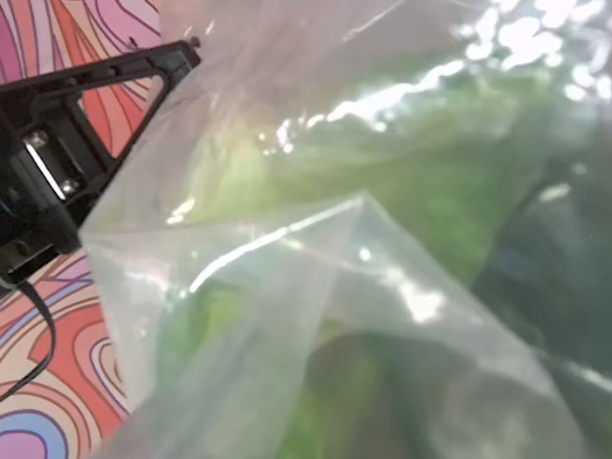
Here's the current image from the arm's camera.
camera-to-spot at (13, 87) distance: 225 mm.
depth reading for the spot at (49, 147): 230 mm.
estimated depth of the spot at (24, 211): 229 mm.
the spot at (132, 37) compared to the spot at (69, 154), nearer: The spot at (69, 154).
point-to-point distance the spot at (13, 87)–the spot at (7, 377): 613 mm.
